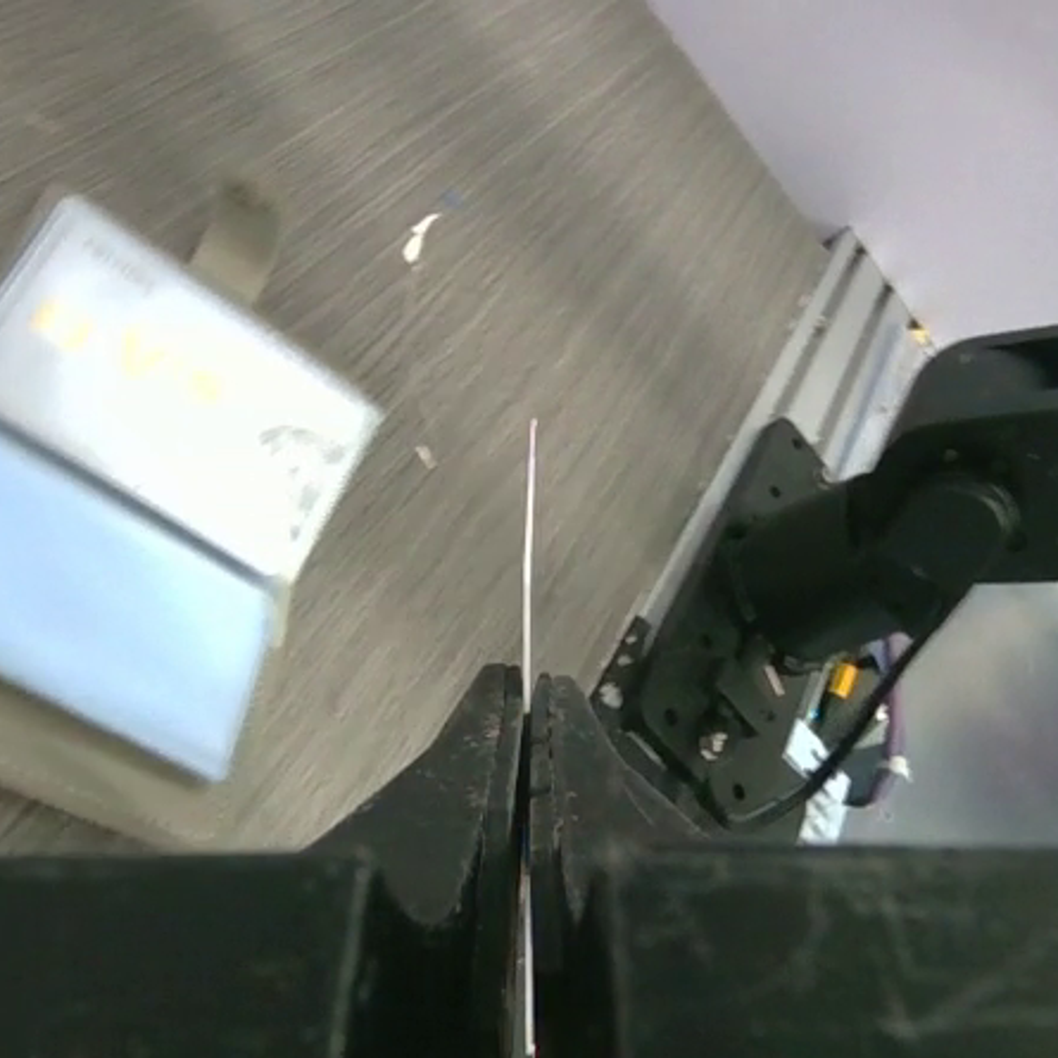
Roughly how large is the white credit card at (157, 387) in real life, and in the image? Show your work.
True size ~ 9.3 cm
Edge pixels: (4, 288), (334, 501)
Size in the image = sqrt((334 - 4)**2 + (501 - 288)**2) = 393 px
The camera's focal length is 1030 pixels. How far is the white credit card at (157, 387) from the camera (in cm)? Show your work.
Distance = focal length * true size / size in the image = 1030 * 9.3 / 393 = 24.4 cm
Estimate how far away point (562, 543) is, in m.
0.368
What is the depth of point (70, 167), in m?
0.286
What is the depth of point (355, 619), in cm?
29.9
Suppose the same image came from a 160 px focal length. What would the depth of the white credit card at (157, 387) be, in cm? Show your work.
Distance = focal length * true size / size in the image = 160 * 9.3 / 393 = 3.8 cm
